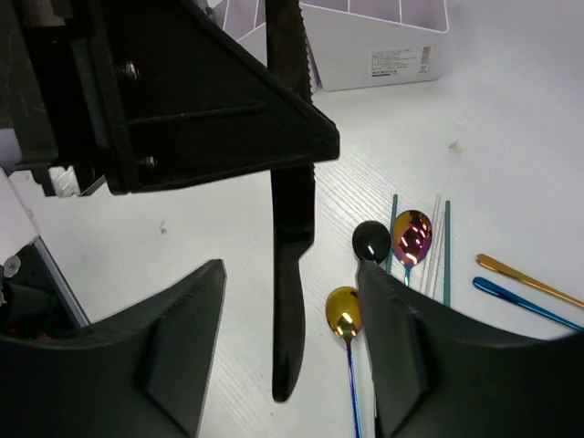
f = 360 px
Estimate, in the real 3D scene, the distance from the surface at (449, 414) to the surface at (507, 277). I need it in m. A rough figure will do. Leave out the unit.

0.32

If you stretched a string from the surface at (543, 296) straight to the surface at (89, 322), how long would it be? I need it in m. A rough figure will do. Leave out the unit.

0.49

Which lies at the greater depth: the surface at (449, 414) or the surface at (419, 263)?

surface at (419, 263)

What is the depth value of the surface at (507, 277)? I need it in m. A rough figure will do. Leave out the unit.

0.33

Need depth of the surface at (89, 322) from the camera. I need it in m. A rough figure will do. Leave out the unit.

0.43

